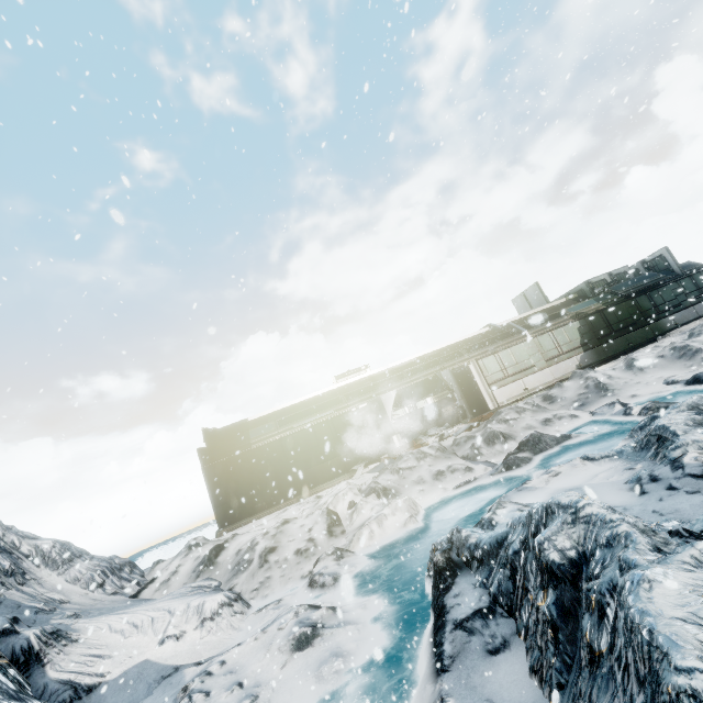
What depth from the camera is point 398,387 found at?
1806 centimetres

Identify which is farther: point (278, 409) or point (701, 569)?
point (278, 409)

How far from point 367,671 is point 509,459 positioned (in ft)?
24.4

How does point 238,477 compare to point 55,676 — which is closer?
point 55,676

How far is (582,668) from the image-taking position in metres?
2.73

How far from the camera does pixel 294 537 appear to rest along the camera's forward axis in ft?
32.7

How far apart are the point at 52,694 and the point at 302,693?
4791 millimetres

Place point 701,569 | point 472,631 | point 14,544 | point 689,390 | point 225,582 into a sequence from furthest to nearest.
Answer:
point 689,390
point 14,544
point 225,582
point 472,631
point 701,569

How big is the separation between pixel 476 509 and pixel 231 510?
1085 cm

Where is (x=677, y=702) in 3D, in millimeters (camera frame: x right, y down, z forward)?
(1524, 1642, 1645)

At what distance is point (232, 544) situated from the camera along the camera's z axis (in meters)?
11.1

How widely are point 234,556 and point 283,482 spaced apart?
540 cm

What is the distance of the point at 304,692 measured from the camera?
4.46m

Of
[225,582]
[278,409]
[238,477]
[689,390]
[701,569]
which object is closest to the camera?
[701,569]

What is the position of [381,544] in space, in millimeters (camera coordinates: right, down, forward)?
(751, 4790, 8734)

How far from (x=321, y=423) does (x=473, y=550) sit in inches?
481

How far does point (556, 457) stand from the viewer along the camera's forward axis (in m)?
10.3

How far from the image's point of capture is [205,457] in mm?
16328

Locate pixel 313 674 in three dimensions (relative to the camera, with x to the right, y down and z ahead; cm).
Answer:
(-50, 428, 465)

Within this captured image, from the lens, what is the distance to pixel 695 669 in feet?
5.41

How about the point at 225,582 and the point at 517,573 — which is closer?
the point at 517,573

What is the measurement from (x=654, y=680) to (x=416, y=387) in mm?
23810

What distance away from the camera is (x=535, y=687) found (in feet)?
10.4
